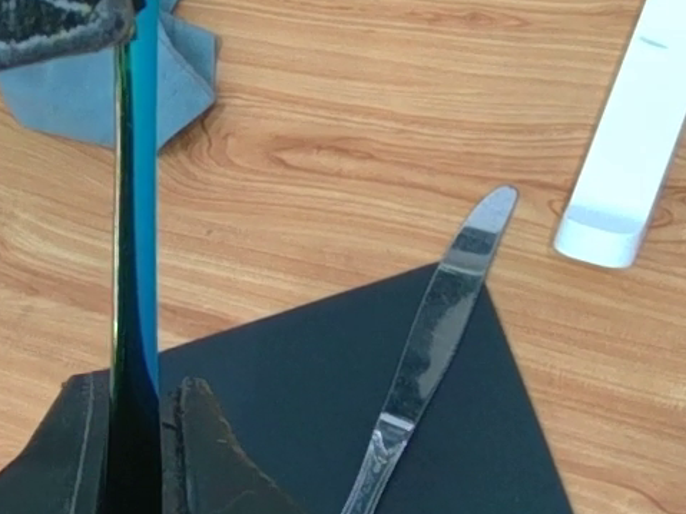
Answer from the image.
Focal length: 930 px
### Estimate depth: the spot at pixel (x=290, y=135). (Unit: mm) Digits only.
456

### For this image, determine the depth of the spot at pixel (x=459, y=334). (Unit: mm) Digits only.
409

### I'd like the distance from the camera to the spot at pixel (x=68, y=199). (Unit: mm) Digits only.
465

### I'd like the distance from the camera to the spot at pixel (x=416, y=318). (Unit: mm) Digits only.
415

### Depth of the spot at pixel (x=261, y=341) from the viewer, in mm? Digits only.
422

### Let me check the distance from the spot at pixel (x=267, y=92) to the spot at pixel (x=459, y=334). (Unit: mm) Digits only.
154

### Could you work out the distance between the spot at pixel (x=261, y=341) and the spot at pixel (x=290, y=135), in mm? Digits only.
103

